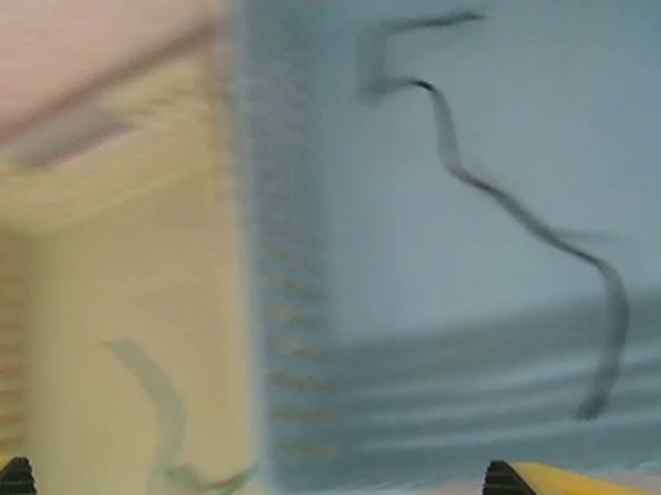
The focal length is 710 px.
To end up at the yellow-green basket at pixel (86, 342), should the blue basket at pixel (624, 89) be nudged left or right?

left

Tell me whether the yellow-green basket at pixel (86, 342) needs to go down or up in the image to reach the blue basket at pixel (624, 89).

up

